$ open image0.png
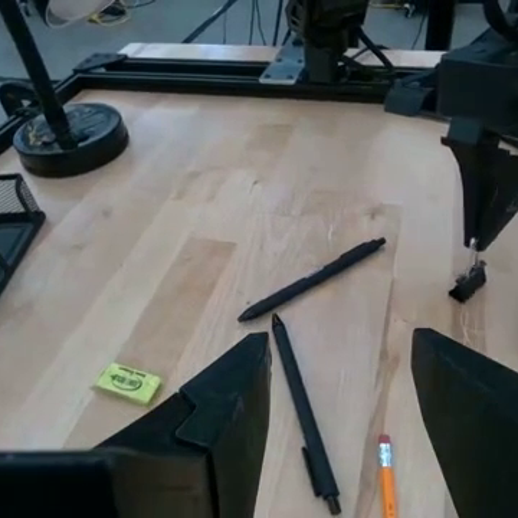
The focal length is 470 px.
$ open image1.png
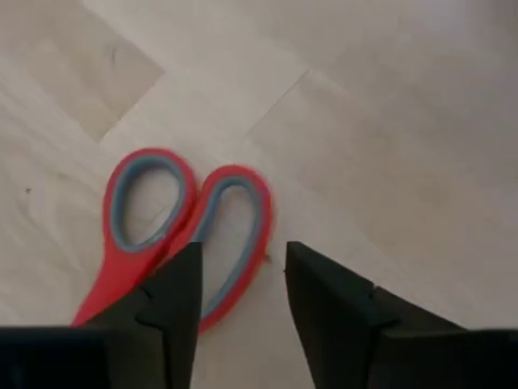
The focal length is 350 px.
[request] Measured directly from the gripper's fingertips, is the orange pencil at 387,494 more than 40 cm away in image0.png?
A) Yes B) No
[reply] B) No
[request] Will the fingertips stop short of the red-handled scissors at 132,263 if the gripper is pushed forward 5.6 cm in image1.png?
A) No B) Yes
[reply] A) No
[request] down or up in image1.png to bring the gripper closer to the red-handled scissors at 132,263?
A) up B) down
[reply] B) down
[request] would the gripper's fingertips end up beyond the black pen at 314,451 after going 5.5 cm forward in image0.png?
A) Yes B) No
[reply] B) No
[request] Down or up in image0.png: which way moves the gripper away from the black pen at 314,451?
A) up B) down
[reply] A) up
